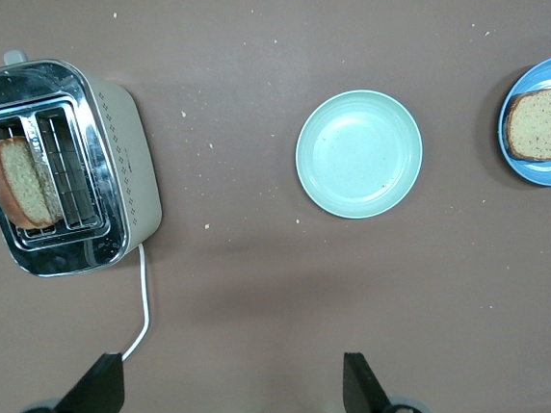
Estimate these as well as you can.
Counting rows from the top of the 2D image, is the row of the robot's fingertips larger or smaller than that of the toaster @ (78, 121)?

larger

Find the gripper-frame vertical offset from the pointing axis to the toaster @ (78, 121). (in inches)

up 5.9

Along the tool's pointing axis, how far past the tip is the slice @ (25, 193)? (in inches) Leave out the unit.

9.7

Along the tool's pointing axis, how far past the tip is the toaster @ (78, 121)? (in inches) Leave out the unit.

10.5

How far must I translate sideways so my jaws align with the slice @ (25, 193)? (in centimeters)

left 24.5

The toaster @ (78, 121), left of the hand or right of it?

left

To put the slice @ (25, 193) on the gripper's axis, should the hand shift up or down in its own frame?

up

